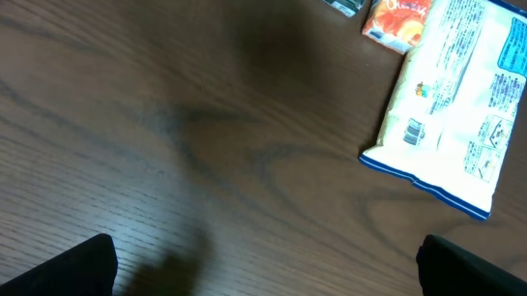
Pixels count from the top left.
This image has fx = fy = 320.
Looking at the picture, what's the actual width of the white bag near <460, 94>? Answer: approx. 11.6 cm
Give me the direct distance from the barcode near <415, 130> to the white bag near <460, 94>. Answer: approx. 5.7 cm
what depth is the barcode near <415, 130> at Answer: approx. 29.5 cm
What's the biggest dimension of the white bag near <460, 94>? Answer: approx. 20.0 cm
Work out how far the white bag near <460, 94> is from the camera's viewpoint. Answer: approx. 29.8 cm
